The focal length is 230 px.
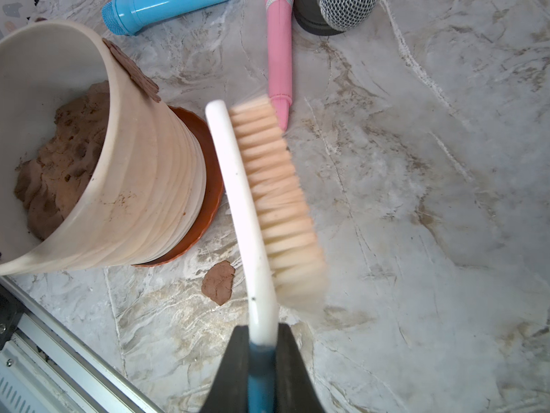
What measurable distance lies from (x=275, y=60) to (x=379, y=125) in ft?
0.514

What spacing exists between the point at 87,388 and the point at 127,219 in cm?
28.8

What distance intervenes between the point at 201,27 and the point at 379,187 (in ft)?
1.213

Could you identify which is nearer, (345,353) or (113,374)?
(345,353)

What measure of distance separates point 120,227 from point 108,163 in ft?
0.176

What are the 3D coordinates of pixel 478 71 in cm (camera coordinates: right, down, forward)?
(24.2, -15.1, 28.8)

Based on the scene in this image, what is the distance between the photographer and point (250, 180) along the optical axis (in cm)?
9.6

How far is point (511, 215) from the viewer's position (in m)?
0.256

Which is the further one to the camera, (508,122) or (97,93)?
(508,122)

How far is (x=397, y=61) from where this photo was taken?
30.9 centimetres

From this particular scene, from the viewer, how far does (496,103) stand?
0.279m

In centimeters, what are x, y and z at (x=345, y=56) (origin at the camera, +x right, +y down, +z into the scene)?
(9.6, -19.2, 32.3)

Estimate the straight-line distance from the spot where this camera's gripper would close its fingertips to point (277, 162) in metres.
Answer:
0.068

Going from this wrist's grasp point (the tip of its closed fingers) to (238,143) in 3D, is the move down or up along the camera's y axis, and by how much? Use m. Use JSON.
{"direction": "up", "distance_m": 0.076}

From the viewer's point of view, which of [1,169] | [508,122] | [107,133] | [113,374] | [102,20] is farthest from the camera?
[102,20]

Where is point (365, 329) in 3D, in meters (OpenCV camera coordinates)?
(0.098, 0.125, 0.260)

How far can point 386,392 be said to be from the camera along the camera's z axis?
247mm

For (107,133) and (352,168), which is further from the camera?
(352,168)

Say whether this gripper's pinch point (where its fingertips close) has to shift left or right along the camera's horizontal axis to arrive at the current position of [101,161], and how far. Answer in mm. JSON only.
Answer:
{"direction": "left", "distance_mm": 112}

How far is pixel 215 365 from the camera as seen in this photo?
0.280 meters

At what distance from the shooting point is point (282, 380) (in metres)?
0.067

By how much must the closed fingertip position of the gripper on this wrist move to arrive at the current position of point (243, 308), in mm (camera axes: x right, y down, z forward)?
(-36, 68, 191)

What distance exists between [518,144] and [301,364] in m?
0.341

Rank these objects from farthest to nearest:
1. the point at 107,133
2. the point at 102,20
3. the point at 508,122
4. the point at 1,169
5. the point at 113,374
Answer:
1. the point at 102,20
2. the point at 113,374
3. the point at 508,122
4. the point at 1,169
5. the point at 107,133

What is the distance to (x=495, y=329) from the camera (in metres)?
0.241

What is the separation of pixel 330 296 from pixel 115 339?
0.296 metres

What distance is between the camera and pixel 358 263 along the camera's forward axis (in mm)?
273
